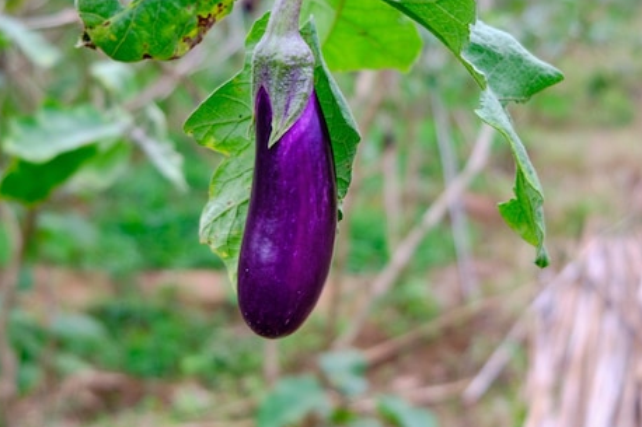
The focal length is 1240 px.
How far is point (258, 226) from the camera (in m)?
0.556
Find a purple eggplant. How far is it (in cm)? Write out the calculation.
Location: (289, 221)
Endpoints: (275, 336), (311, 93)
Apparent size = sqrt((311 - 275)^2 + (336 - 93)^2) = 246 px
Real size: about 11.1 cm
Depth = focal length * real size / apparent size = 1240 * 11.1 / 246 = 56.0 cm
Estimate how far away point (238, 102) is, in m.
0.580
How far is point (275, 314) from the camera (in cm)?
55.5
